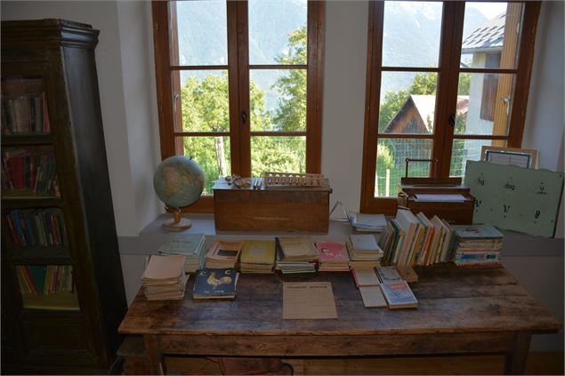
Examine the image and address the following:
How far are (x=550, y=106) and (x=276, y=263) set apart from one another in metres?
1.95

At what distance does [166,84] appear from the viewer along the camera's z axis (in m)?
2.56

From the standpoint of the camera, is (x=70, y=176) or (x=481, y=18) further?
(x=481, y=18)

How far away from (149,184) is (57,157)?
2.32 feet

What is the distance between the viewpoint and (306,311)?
175 centimetres

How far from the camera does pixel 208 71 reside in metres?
2.55

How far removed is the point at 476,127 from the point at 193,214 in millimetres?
2014

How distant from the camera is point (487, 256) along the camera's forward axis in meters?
2.15

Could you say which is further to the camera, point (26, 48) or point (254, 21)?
point (254, 21)

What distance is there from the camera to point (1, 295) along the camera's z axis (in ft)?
7.02

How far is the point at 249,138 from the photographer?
263 centimetres

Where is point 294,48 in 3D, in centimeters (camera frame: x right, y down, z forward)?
(7, -89, 251)

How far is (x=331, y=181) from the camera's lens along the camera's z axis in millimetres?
2619

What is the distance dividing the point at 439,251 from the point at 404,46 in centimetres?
130

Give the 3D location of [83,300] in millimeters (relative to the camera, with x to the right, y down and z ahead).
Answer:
(-1080, 612, 2125)

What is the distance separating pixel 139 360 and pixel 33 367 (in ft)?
2.27

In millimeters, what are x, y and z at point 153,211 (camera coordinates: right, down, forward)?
(-874, 157, 2658)

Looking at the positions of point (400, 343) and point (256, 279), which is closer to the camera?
point (400, 343)

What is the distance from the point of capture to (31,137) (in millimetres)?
1959

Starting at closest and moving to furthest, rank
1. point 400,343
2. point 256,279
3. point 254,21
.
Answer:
point 400,343, point 256,279, point 254,21

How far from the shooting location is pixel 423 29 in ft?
8.14

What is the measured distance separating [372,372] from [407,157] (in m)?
1.37

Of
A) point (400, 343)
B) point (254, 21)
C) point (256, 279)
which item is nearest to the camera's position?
point (400, 343)
